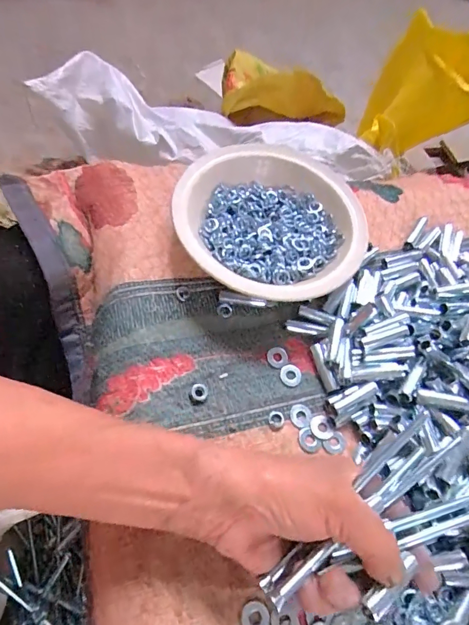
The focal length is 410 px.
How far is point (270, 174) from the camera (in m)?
0.35
